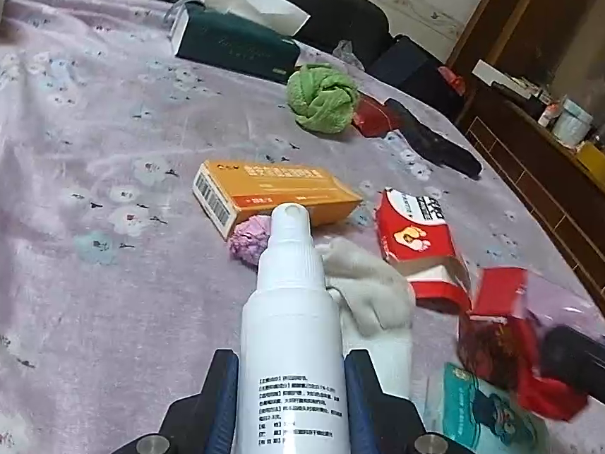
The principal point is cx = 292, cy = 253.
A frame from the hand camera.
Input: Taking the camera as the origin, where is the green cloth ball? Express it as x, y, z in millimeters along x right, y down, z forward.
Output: (27, -155, 411)
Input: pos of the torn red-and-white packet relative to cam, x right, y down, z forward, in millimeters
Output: (84, -11, 292)
